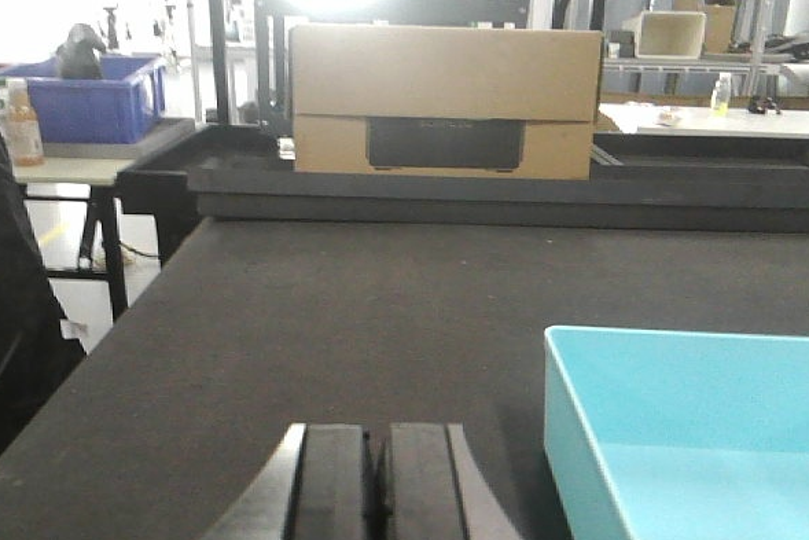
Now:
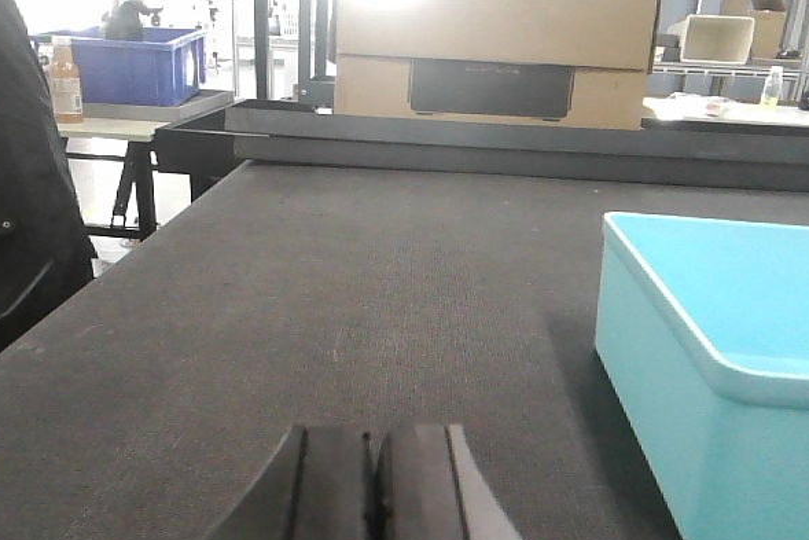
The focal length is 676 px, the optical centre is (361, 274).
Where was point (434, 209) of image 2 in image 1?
[395, 274]
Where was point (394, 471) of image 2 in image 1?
on the gripper
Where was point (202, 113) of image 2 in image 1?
[164, 147]
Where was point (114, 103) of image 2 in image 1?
[74, 143]
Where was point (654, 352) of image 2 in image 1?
[590, 493]
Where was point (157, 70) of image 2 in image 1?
[115, 108]
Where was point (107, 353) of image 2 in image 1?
[84, 484]
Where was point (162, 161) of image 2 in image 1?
[127, 206]
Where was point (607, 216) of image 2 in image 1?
[547, 330]
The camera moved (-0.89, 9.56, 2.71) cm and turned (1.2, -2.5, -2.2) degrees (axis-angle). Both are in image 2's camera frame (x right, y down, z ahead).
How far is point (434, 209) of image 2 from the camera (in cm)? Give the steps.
Same point in image 1: (395, 274)
Lens distortion: small
With the camera's turn undone = (395, 274) rotated by (-1.2, 2.5, 2.2) degrees = (424, 290)
Shift in y = 290 - 209 = 81 px
Pixels from centre = 290 - 274 = 16 px
Depth = (focal length × move down - pixels from centre × move ahead) / shift = (676 × 9.56 - 16 × 2.71) / 81 = (6462.56 - 43.36) / 81 = 6419.2 / 81 = 79.2 cm
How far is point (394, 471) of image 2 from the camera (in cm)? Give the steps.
Same point in image 1: it moves with the camera, so can't triangulate
Estimated depth ≈ 9.1 cm
